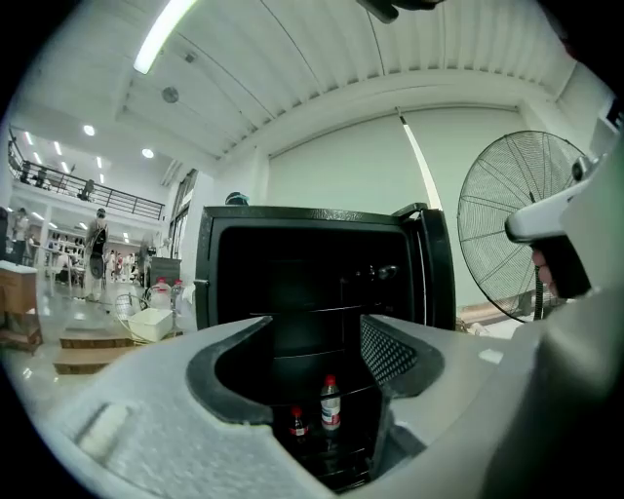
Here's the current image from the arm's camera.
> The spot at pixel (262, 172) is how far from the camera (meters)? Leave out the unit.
1.782
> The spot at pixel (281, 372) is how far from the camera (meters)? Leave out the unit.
0.393
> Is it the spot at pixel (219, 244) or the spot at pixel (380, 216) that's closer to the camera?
spot at pixel (219, 244)
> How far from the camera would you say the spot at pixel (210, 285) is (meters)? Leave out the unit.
0.169
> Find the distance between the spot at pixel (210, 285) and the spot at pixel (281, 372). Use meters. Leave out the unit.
0.434
